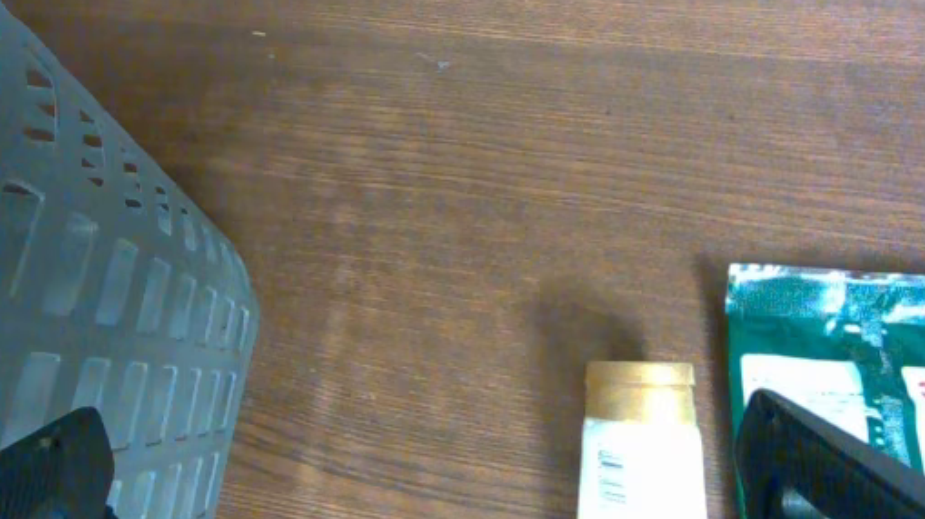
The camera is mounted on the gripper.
Query: Which is nearer the fingertip pads, the green packet or the grey slotted basket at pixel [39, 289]?
Result: the grey slotted basket
